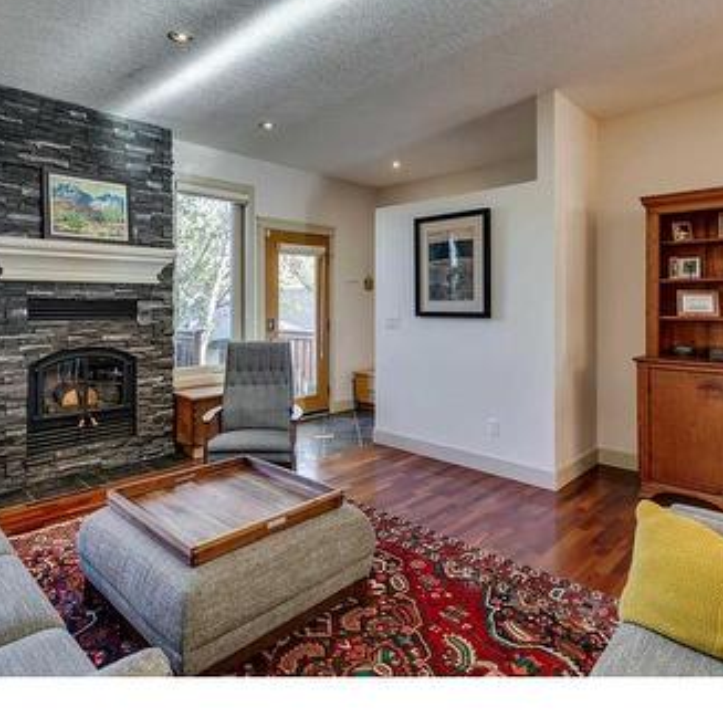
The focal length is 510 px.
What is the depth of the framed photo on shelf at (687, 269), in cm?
347.6
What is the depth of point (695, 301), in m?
3.438
